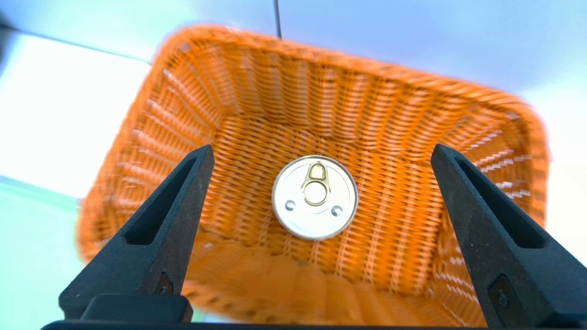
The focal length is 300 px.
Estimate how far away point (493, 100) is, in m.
0.220
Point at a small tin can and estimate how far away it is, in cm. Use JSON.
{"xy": [314, 197], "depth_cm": 24.0}
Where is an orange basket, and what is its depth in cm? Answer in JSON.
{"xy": [269, 97], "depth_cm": 28.3}
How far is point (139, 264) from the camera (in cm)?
6.9
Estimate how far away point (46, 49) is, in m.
0.353
